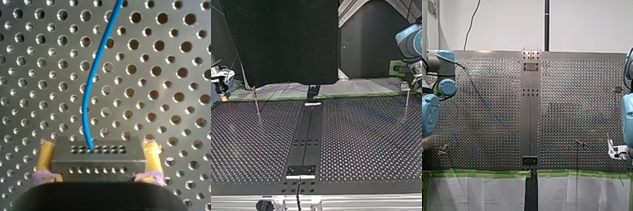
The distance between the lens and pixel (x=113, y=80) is 22.3 centimetres.
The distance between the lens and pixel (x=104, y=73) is 22.2 centimetres.
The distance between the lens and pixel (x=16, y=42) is 23.0 centimetres.
